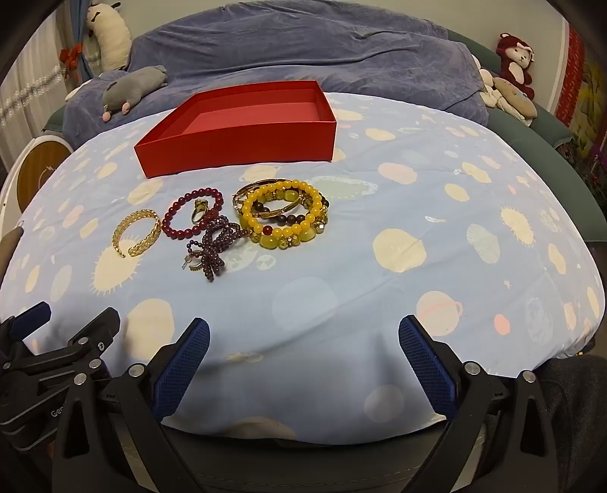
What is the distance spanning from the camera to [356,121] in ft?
1.106

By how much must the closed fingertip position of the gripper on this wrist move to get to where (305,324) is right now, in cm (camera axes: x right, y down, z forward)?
(-0.1, 0.7, 1.2)

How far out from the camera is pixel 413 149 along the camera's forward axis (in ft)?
0.933

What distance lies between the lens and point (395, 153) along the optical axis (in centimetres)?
27.3

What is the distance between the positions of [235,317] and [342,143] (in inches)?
9.87

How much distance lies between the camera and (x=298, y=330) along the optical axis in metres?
0.139

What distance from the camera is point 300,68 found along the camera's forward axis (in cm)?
83.4

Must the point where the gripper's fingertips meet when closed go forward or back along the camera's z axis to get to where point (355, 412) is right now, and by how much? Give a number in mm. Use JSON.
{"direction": "back", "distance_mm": 21}

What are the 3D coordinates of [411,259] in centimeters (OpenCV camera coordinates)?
(8.4, 0.3, 17.1)

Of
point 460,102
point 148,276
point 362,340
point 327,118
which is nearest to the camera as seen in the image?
point 362,340

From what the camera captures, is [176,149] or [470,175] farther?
[470,175]

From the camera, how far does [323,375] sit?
12.2 cm

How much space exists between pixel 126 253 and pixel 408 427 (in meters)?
0.260

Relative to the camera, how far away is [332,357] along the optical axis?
0.128 meters

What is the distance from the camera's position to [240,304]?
0.491 ft

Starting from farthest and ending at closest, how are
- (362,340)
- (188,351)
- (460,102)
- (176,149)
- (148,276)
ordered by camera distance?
(460,102) > (176,149) > (148,276) > (362,340) > (188,351)

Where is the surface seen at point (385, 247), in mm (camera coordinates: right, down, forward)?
(64, -6, 178)

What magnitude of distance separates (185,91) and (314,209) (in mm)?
1041

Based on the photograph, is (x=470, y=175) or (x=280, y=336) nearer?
(x=280, y=336)

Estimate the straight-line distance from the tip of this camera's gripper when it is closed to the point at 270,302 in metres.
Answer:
0.033

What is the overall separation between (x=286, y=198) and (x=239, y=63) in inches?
49.87

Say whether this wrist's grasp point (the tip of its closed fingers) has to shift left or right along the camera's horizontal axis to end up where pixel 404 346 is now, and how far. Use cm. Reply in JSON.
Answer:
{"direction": "right", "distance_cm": 5.0}

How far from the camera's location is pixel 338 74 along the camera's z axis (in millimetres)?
787

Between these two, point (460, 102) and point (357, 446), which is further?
point (460, 102)

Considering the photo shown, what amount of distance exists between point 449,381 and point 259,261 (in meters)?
0.143

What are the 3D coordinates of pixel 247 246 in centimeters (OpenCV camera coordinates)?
(-4.5, -0.7, 18.0)

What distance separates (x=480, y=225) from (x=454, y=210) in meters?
0.035
